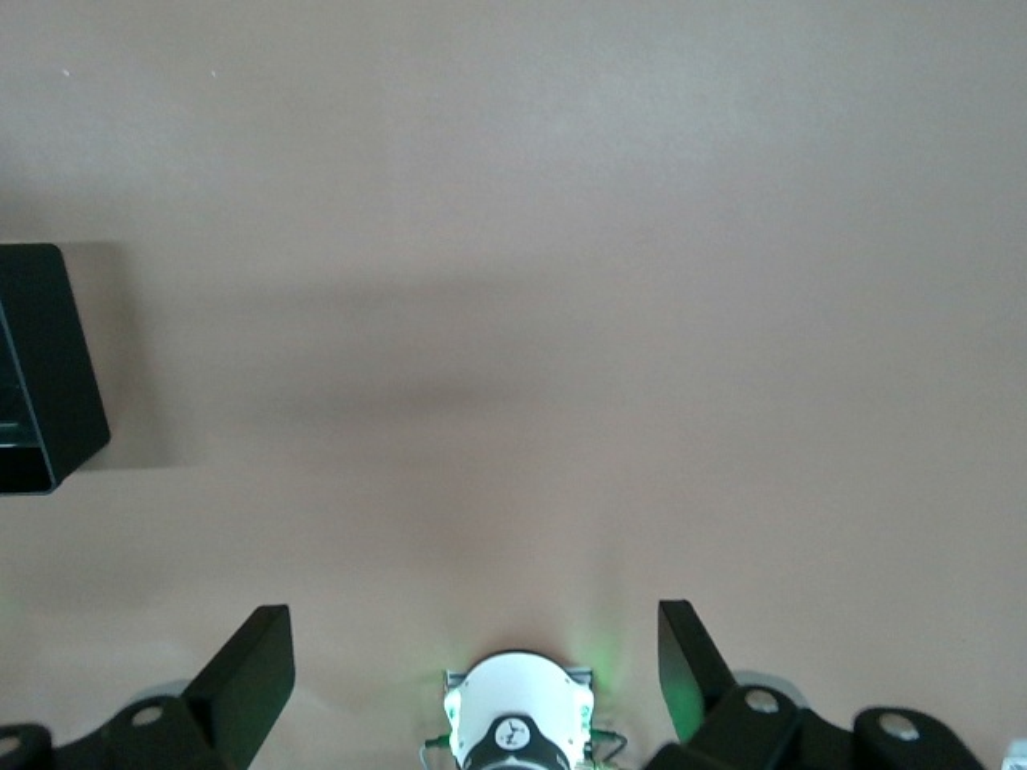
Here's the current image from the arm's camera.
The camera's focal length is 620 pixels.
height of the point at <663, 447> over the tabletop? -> 0.0 centimetres
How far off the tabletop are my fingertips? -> 48.9 centimetres
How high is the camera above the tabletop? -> 62.5 centimetres
